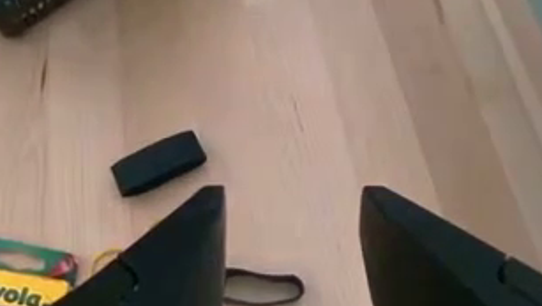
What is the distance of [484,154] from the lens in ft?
1.24

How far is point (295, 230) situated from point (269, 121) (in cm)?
7.5

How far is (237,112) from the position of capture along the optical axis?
0.38 metres

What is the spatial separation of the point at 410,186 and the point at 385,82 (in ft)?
0.25

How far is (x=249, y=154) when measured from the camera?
366 mm

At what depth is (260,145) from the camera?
0.37 metres

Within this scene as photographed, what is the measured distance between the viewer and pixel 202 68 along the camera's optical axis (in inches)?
15.40

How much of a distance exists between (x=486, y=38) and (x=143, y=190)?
0.873 ft

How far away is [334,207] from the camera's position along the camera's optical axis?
355 mm

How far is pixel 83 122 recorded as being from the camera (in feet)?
1.20

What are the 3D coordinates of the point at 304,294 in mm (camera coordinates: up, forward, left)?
(-79, 332, -18)

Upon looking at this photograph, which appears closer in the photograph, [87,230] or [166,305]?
[166,305]

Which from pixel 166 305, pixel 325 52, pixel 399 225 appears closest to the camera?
pixel 166 305

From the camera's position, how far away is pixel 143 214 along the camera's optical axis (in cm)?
34.4

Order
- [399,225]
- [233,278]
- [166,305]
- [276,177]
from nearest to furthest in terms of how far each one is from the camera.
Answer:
[166,305], [399,225], [233,278], [276,177]

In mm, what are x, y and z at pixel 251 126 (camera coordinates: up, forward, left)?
(18, 374, 13)

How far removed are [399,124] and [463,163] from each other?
4.7 centimetres

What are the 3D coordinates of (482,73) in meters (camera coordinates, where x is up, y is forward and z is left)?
(0.056, 0.405, -0.148)

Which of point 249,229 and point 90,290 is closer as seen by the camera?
point 90,290

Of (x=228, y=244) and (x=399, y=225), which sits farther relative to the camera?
(x=228, y=244)

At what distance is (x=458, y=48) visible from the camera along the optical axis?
413mm

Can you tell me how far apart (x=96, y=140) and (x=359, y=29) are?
0.20m

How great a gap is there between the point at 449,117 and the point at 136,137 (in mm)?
207
